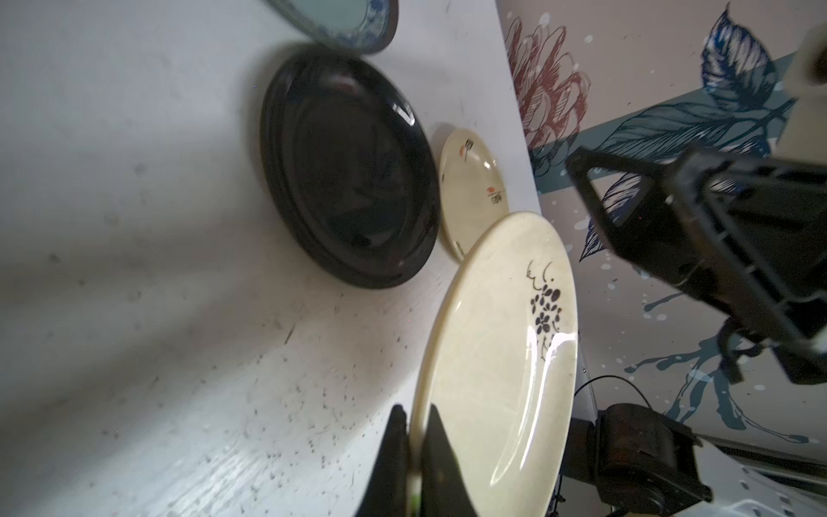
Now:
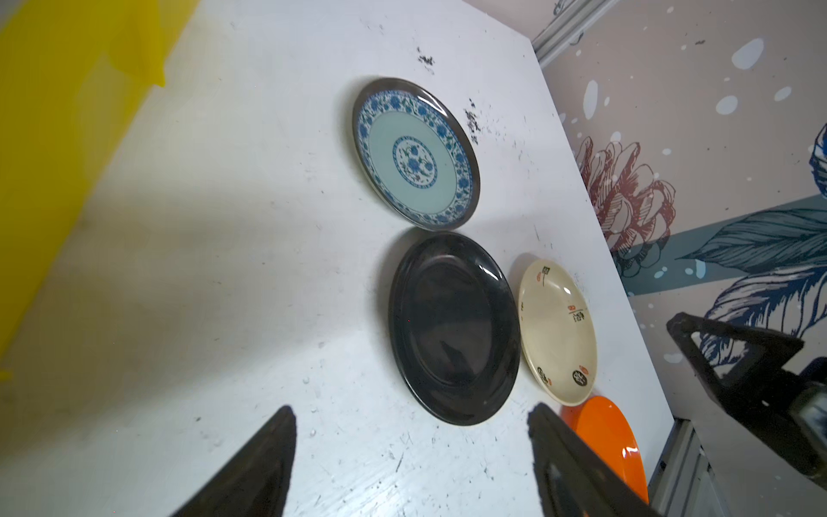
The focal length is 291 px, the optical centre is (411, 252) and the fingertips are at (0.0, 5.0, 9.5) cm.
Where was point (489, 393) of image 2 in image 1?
[406, 252]
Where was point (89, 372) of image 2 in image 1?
out of view
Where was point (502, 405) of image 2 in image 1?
[420, 270]
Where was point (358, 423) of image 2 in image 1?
[226, 285]
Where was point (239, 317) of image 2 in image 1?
out of view
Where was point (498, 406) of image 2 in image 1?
[416, 268]
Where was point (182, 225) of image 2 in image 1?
out of view
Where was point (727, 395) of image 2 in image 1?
[617, 234]
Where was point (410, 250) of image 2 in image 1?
[293, 59]
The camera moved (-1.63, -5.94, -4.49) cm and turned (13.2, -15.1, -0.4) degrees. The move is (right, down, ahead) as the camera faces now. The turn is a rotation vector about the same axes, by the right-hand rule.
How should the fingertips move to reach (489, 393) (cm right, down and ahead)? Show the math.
Same point in image 1: (406, 252)
Lens distortion: small, but non-square pixels can throw off triangulation
Estimated depth ≈ 24.9 cm
Right of the camera ≈ 6.6 cm
Down from the camera ≈ 11.3 cm
Offset = (right, down, depth) - fingertips = (6.6, 11.3, 24.9) - (0.0, 5.0, 9.5) = (6.6, 6.3, 15.4) cm
Would closing now pinch that exact spot? no
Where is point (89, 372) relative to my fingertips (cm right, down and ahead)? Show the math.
Same point in image 1: out of view, so can't triangulate
Estimated depth ≈ 13.3 cm
Right of the camera ≈ -14.8 cm
Down from the camera ≈ 5.2 cm
Offset = (right, down, depth) - fingertips = (-14.8, 5.2, 13.3) - (0.0, 5.0, 9.5) = (-14.8, 0.2, 3.8) cm
Would closing now pinch that exact spot? no
